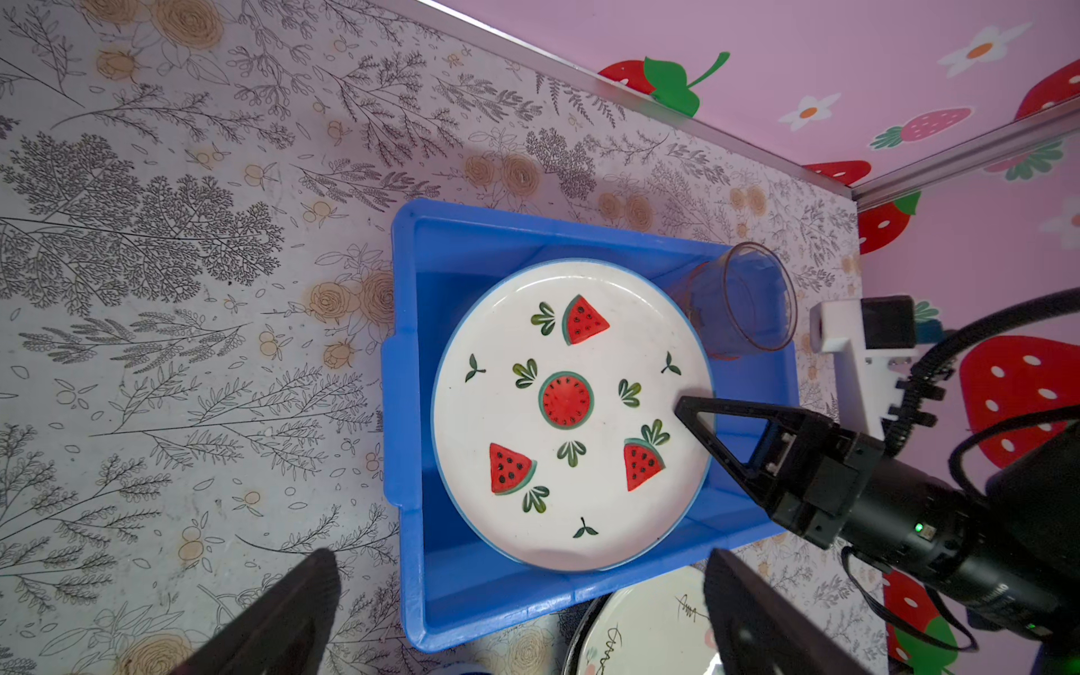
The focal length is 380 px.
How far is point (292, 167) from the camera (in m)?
0.288
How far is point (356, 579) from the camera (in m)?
0.286
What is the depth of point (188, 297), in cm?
25.6
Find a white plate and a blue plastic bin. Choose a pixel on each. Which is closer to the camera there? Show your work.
White plate: pixel (560, 512), depth ≈ 27.5 cm
Blue plastic bin: pixel (470, 592), depth ≈ 24.8 cm
Compare the depths: 24.8 < 27.5
Answer: blue plastic bin
